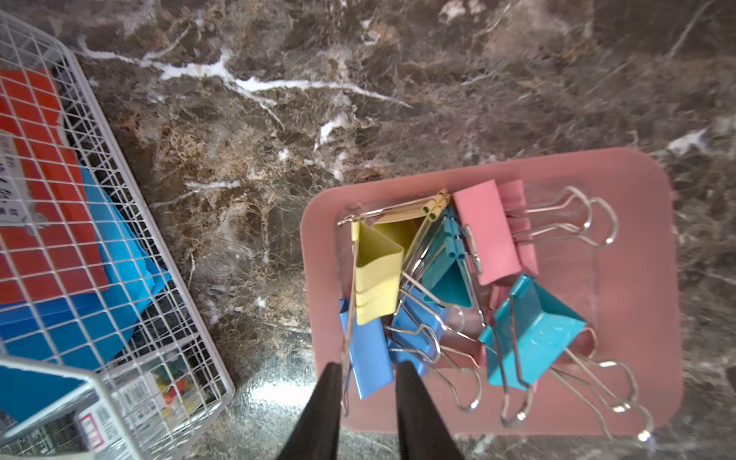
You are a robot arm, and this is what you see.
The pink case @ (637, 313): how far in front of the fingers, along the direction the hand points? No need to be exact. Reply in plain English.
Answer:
The gripper's remaining advance to be level with the pink case @ (637, 313) is 61 millimetres.
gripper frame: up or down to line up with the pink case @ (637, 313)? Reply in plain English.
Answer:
To aim directly at the pink case @ (637, 313), the end effector must shift, in its own frame, down.
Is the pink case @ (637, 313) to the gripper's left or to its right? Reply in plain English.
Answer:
The side of the gripper that the pink case @ (637, 313) is on is the right.
